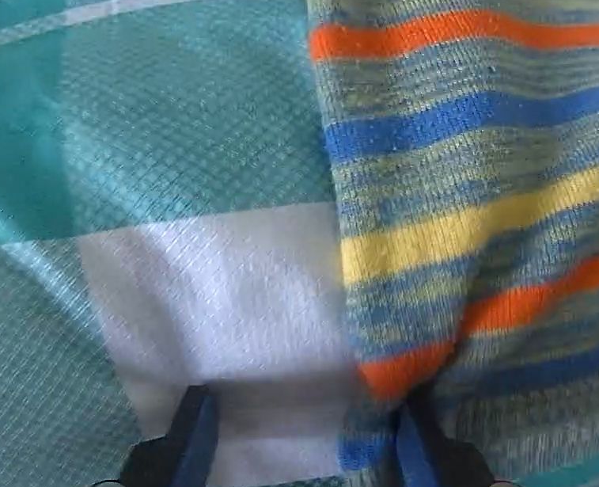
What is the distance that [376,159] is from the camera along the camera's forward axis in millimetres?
120

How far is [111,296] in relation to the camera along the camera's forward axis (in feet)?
0.352

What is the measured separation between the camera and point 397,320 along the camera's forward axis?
0.367 feet

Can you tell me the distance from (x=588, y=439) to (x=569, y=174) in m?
0.080

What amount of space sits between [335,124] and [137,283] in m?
0.063

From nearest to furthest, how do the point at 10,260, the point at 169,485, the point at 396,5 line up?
the point at 169,485
the point at 10,260
the point at 396,5

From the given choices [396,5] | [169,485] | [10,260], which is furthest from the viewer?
[396,5]

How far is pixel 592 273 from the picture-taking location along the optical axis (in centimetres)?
12.6

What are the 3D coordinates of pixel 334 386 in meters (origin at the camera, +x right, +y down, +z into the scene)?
(0.008, 0.034, 0.112)

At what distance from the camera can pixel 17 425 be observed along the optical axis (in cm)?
9.7

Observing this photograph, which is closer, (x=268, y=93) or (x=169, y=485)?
(x=169, y=485)

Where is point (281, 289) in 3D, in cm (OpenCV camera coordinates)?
(-0.4, 1.1, 11.3)

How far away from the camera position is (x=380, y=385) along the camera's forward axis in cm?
11.1

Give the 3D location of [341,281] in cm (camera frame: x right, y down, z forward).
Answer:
(1.0, 0.9, 11.4)

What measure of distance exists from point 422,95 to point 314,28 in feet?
0.113

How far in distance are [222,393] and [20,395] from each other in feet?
0.164

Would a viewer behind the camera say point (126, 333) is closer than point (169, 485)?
No

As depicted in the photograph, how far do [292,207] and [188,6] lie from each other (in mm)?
67

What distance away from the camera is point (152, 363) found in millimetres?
106

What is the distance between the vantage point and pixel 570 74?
133 mm

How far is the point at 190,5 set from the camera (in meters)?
0.126
